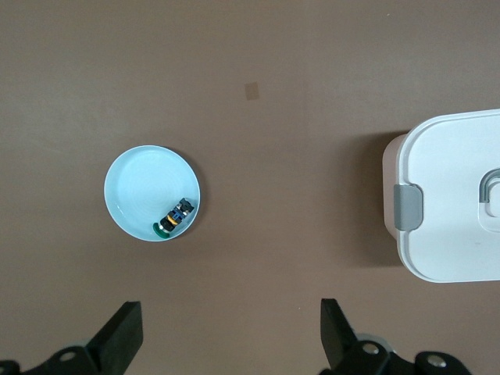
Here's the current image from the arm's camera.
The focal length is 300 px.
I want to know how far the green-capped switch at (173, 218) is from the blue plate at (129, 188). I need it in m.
Around 0.114 m

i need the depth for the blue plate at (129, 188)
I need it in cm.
Around 58.6 cm

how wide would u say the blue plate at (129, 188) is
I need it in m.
Around 0.185 m

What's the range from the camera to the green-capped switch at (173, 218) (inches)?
Around 21.9 in

